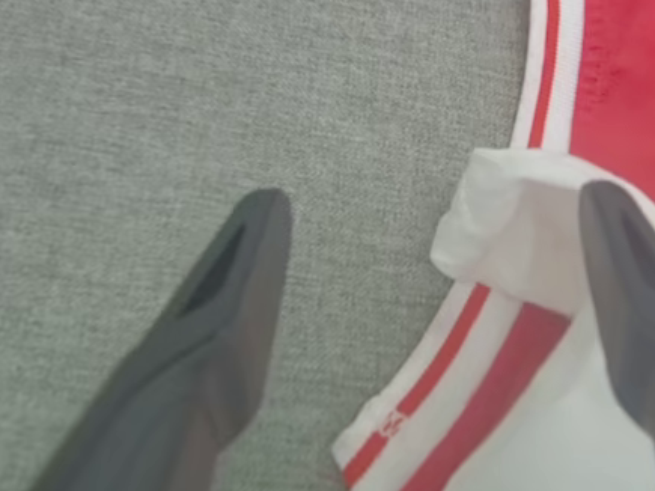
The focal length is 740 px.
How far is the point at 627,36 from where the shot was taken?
0.188 metres

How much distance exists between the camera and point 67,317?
159 millimetres

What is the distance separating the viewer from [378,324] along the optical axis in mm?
164

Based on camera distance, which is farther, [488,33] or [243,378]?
[488,33]

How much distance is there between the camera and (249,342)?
0.090 m

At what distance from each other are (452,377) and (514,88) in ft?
0.259

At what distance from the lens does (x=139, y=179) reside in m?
0.169

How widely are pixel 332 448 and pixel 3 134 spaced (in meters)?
0.096

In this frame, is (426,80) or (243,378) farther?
(426,80)

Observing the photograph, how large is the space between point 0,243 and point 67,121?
2.9 cm

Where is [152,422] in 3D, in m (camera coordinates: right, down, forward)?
(-0.016, 0.016, 0.076)

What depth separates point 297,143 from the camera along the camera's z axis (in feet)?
0.577

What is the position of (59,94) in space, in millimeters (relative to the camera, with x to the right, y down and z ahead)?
(-59, -34, 174)

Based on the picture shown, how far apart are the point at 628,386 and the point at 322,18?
13.6 centimetres

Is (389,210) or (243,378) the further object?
(389,210)

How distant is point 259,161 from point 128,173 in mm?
28

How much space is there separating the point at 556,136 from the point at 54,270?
0.118m

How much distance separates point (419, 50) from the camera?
189 millimetres

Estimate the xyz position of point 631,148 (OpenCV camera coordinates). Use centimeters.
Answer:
(7.9, -2.5, 18.3)

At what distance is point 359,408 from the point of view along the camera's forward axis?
15.9 centimetres

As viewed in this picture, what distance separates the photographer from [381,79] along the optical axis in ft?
0.605
